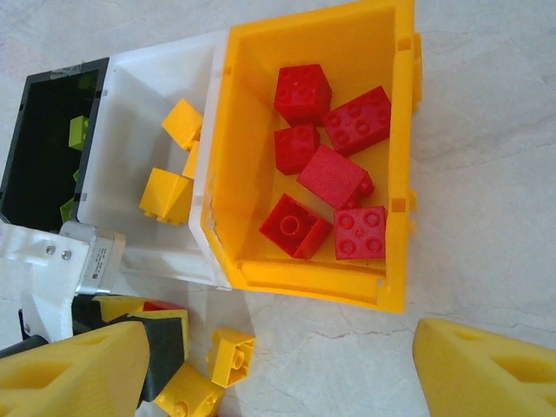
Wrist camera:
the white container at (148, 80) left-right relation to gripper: left
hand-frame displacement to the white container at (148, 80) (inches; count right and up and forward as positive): -4.4, +1.7, +9.6
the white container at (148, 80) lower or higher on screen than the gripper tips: higher
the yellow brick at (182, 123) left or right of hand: left
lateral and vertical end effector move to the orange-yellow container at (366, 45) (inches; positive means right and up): +2.3, +2.8
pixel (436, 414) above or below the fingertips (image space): below
